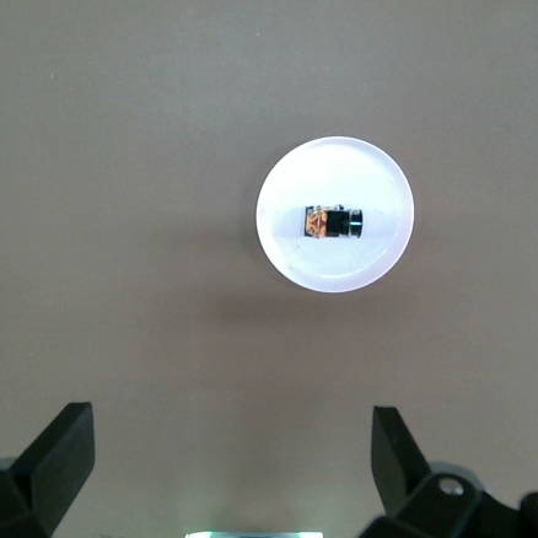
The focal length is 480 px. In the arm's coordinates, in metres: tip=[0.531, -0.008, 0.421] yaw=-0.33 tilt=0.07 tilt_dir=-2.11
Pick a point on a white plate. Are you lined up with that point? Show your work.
White plate: pixel (332, 170)
Going straight down, the gripper lands at: (260, 231)
Gap right in the image ≈ 0.085 m
Gap up in the image ≈ 0.072 m
Image right, in the arm's axes = (cos(yaw), sin(yaw)) = (cos(-0.33), sin(-0.33)) = (0.946, -0.324)
Image up, in the arm's axes = (-sin(yaw), cos(yaw)) = (0.324, 0.946)
Move = gap right * image right + gap up * image up = 0.085 * (0.946, -0.324) + 0.072 * (0.324, 0.946) = (0.104, 0.041) m
Target = tip + move = (0.531, -0.008) + (0.104, 0.041) = (0.635, 0.033) m
Length of the move = sqrt(0.104^2 + 0.041^2) = 0.112 m
Lined up (within 0.02 m)? 0.112 >= 0.02, so no
